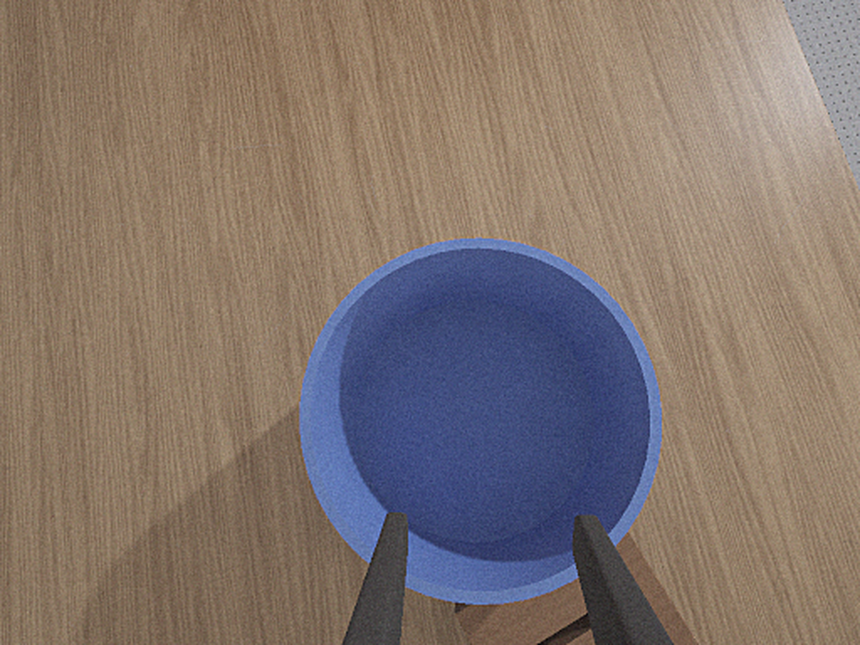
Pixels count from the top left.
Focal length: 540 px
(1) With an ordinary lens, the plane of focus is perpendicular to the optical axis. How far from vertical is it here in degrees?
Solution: 78
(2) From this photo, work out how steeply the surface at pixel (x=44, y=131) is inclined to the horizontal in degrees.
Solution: 0
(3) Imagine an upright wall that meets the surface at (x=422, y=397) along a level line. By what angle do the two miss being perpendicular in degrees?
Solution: 0
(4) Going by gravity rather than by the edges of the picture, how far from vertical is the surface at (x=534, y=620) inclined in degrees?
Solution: 90
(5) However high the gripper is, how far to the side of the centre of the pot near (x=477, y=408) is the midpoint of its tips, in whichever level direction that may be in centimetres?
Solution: 3.2
